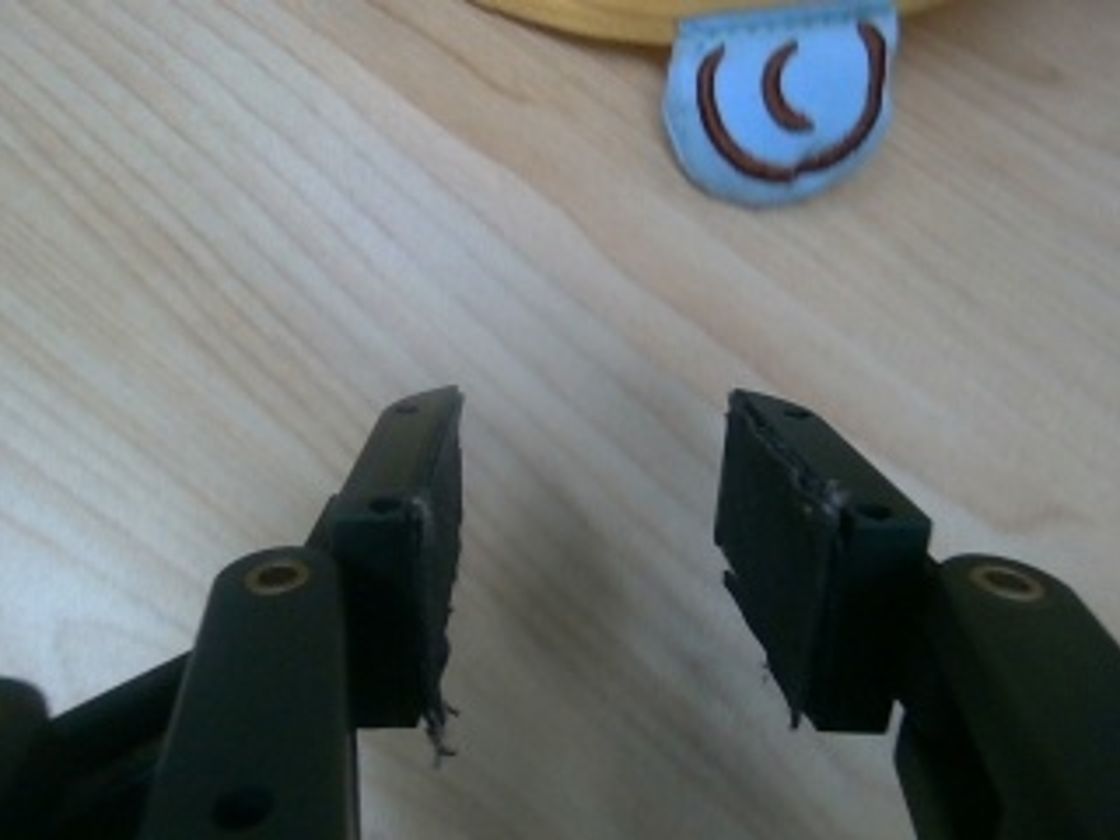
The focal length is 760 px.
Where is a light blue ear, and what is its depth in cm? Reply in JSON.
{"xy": [778, 110], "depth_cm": 14.6}
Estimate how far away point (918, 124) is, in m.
0.170
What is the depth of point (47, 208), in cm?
14.1
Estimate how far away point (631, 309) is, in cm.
14.7
